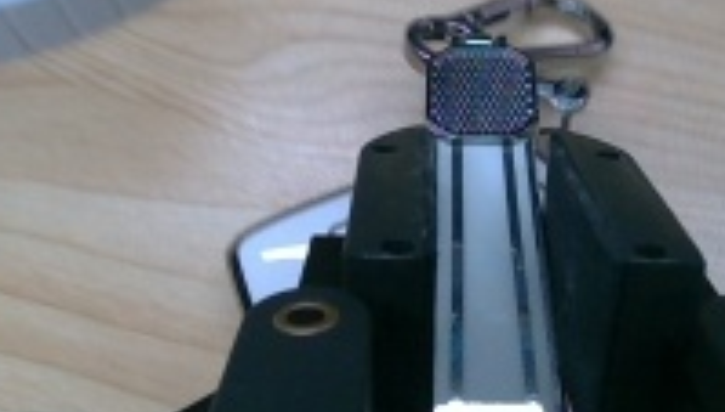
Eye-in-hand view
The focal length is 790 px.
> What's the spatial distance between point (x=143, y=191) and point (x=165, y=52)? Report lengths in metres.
The vector from point (x=143, y=191) to point (x=165, y=52) has a length of 0.032 metres.
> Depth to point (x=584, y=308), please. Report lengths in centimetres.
Point (x=584, y=308) appears at a camera distance of 8.2 centimetres.
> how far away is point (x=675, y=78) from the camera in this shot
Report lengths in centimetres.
Point (x=675, y=78) lies at roughly 15.3 centimetres from the camera.
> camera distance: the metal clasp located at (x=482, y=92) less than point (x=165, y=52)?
yep
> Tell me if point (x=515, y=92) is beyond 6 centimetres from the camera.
yep
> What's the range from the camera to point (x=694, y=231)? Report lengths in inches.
In this image, the depth of point (x=694, y=231) is roughly 5.5 inches.
